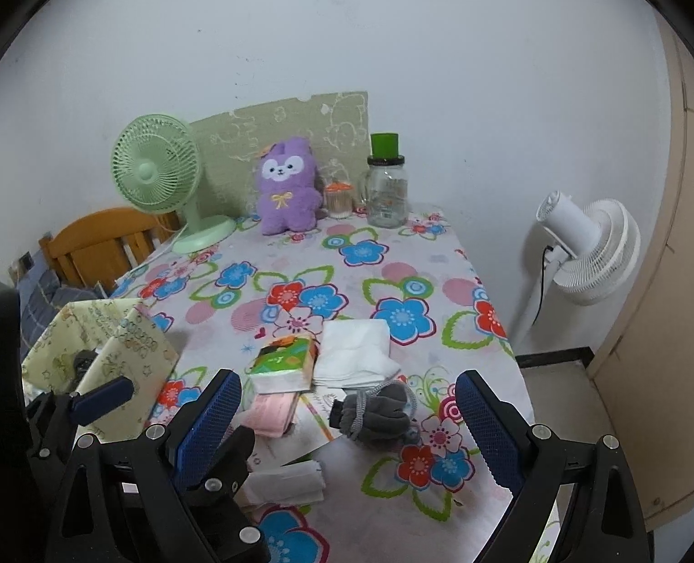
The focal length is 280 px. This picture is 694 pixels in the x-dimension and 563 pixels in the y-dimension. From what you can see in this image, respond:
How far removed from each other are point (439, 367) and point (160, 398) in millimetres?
314

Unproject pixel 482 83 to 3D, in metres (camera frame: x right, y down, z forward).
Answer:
(0.308, -0.460, 0.469)

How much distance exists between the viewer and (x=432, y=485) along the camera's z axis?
6.71 inches

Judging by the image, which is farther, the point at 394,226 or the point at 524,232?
the point at 524,232

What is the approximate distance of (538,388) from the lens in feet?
3.080

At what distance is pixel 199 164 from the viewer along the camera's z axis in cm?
45.2

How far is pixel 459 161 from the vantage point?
588 mm

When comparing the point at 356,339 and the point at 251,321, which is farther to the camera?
the point at 251,321

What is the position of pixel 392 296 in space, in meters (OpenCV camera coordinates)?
(0.061, 0.020, 0.371)

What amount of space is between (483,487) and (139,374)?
34.1cm

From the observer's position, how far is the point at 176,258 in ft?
1.780

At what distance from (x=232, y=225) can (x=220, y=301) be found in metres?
0.290

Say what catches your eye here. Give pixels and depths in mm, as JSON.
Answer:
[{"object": "folded white cloth", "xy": [354, 352], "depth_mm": 261}]

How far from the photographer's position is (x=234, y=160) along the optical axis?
2.022ft

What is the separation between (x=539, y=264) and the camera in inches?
28.31

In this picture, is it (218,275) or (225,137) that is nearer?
(218,275)

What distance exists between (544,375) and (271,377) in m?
1.263

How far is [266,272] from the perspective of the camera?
447 mm
